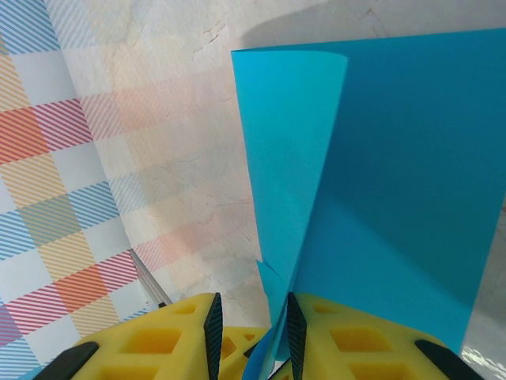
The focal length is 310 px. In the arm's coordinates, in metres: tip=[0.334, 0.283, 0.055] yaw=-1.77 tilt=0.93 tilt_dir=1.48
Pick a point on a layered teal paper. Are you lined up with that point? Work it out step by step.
Layered teal paper: pixel (392, 245)
Where the gripper would land if lowered vertically: (340, 253)
Offset right in the image: about 0.016 m
Offset up in the image: about 0.016 m
Image right, in the arm's axes = (cos(yaw), sin(yaw)) = (cos(-1.77), sin(-1.77)) = (-0.198, -0.980)
Image up, in the arm's axes = (-sin(yaw), cos(yaw)) = (0.980, -0.198)
Move = offset right * image right + offset up * image up = 0.016 * (-0.198, -0.980) + 0.016 * (0.980, -0.198) = (0.013, -0.019) m
New position = tip + move = (0.334, 0.283) + (0.013, -0.019) = (0.347, 0.264) m
Length of the move = sqrt(0.013^2 + (-0.019)^2) = 0.023 m
Lined up (within 0.02 m)? 0.023 >= 0.02, so no
